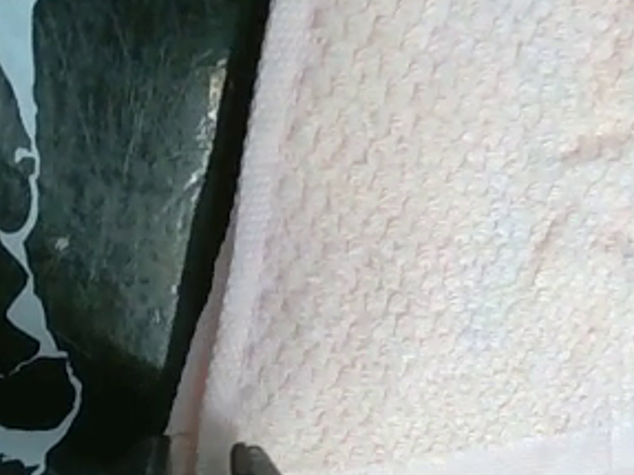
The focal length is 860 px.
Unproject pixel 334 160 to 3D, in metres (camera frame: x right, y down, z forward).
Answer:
(0.003, -0.013, 0.152)

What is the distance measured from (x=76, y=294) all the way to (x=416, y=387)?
0.08 metres

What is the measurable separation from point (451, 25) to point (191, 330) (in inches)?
2.74

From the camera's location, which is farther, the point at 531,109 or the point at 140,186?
the point at 531,109

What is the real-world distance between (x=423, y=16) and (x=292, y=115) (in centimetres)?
3.0

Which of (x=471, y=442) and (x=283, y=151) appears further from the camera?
(x=471, y=442)

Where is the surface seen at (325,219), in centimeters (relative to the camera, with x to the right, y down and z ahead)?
(0.1, -0.3, 15.4)

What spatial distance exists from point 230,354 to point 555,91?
0.270 ft

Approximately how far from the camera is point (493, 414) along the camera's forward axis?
0.19 meters

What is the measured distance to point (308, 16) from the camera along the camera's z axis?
142 millimetres

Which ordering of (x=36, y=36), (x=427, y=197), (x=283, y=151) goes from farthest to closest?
(x=427, y=197), (x=283, y=151), (x=36, y=36)

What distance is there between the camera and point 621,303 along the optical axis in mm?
208

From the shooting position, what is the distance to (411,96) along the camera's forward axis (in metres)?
0.16

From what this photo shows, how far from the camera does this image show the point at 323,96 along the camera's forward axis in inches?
5.81

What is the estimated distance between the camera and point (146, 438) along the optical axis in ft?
0.46

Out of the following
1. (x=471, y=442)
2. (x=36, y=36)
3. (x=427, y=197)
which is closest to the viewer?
(x=36, y=36)

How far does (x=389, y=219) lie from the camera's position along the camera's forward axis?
162 millimetres

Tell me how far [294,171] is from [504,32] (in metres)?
0.05

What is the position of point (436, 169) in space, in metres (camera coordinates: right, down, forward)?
(0.021, -0.012, 0.165)

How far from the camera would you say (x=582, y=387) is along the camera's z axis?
20.9 centimetres

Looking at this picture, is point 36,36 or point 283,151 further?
point 283,151

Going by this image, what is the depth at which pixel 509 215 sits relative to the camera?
179 mm

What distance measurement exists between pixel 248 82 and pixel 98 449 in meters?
0.07
